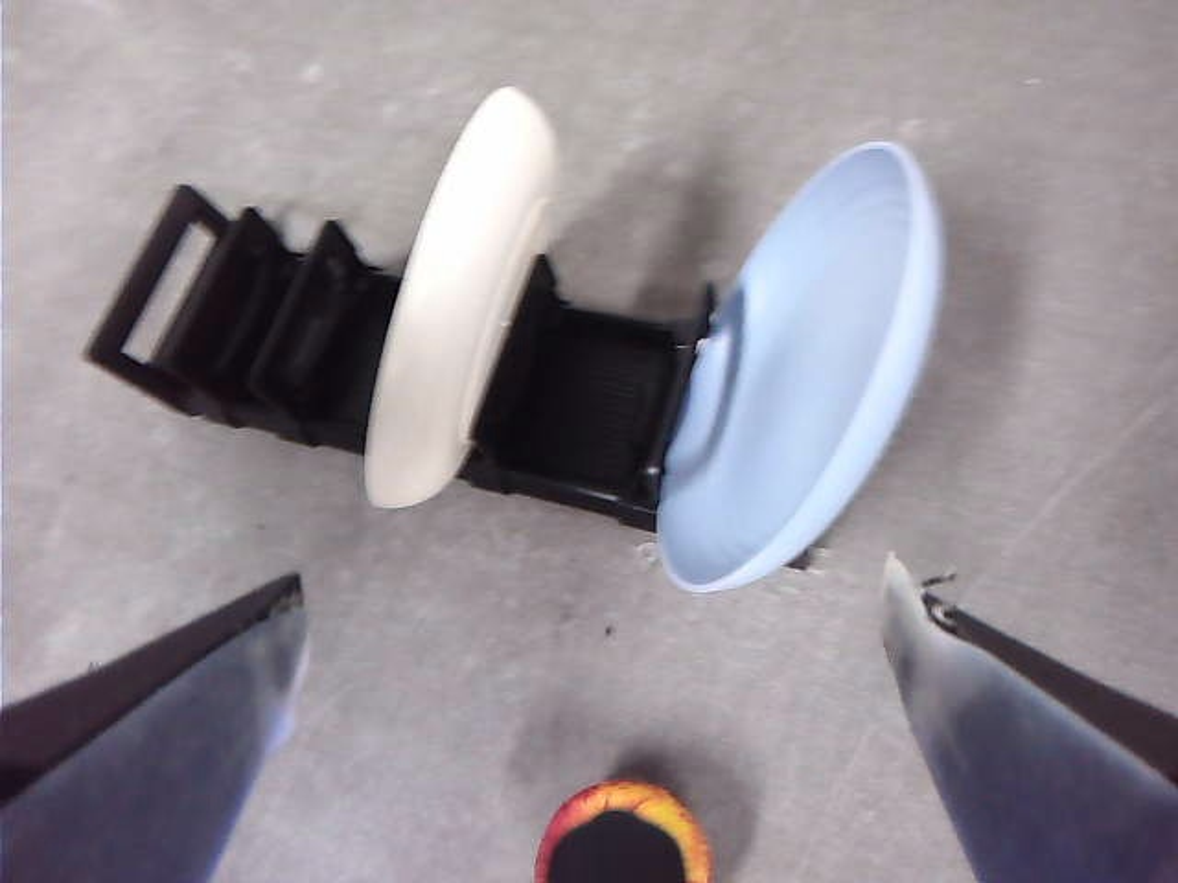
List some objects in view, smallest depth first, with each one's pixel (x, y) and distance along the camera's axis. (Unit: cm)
white plate: [481, 234], 30.7 cm
light blue plate: [803, 378], 36.6 cm

